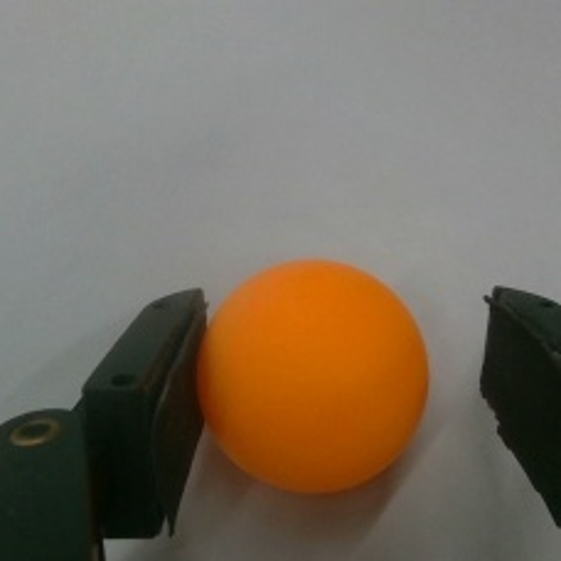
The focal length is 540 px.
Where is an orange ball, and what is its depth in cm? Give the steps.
Pixel: (311, 375)
Edge pixels: (198, 377), (429, 377)
Span in pixels = 429 − 198 = 231 px
Real span ≈ 3.4 cm
Depth = focal length × real span ÷ span in pixels = 540 × 3.4 ÷ 231 = 7.9 cm
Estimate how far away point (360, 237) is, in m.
0.137
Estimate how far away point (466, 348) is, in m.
0.124
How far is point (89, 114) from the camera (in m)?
0.147
